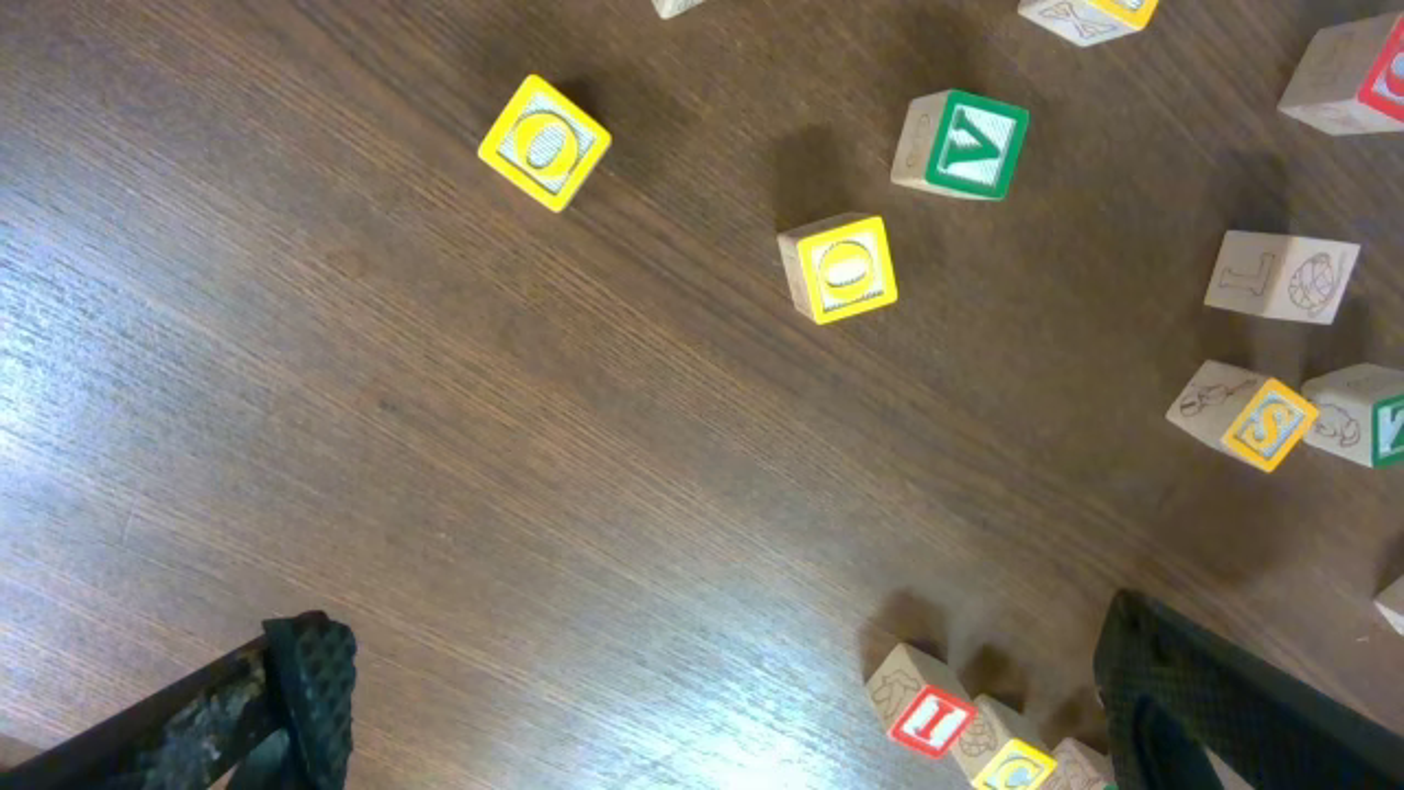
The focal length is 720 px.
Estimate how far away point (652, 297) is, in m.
0.267
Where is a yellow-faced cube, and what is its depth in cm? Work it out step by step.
Location: (836, 255)
Edge pixels: (826, 219), (853, 314)
Span in pixels = √((853 - 826)² + (314 - 219)²) = 99 px
Physical span ≈ 3.3 cm
Distance = focal length × physical span / span in pixels = 720 × 3.3 / 99 = 24.0 cm
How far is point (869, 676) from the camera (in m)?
0.328
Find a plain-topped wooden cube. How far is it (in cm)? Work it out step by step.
Location: (918, 698)
Edge pixels: (890, 737), (947, 667)
Span in pixels = √((947 - 890)² + (737 - 667)²) = 90 px
Physical span ≈ 4.0 cm
Distance = focal length × physical span / span in pixels = 720 × 4.0 / 90 = 32.0 cm
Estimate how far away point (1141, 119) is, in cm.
27.0
